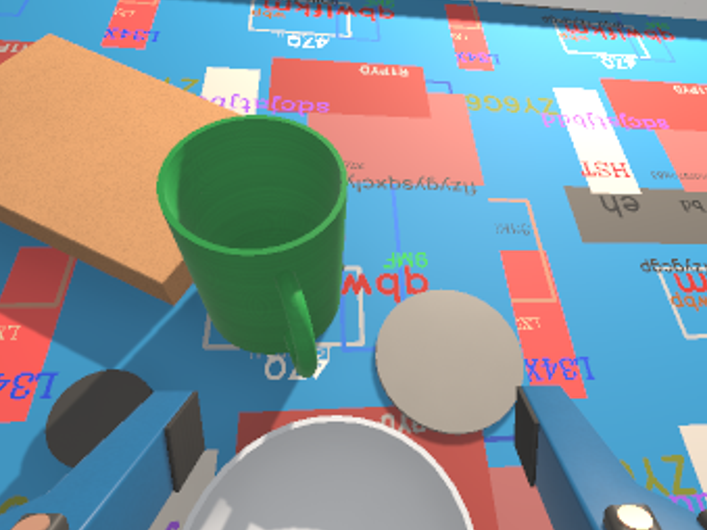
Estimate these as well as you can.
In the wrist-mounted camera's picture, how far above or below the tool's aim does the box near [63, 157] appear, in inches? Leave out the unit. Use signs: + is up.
+2
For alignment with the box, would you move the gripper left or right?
left
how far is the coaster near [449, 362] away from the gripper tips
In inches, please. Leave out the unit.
8
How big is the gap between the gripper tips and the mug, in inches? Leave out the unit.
9
